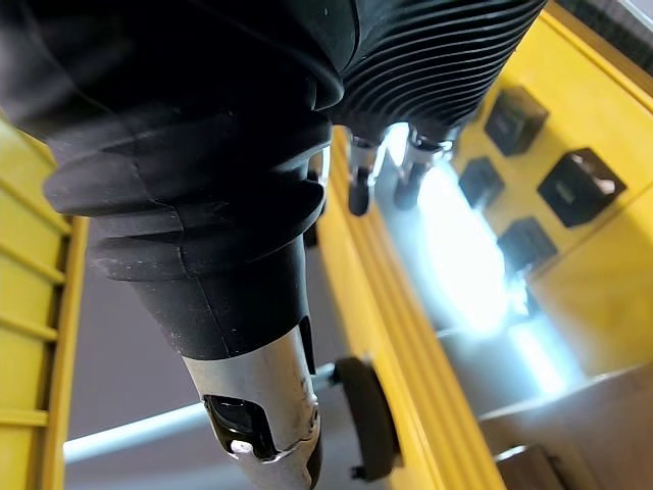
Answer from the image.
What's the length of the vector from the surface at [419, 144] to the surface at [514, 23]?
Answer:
It's about 2.7 inches.
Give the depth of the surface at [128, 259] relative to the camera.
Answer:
The depth is 2.4 inches.
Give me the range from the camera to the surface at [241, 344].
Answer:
The camera is 3.0 inches from the surface at [241, 344].
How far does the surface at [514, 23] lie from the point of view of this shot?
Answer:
It's about 3.2 inches away.
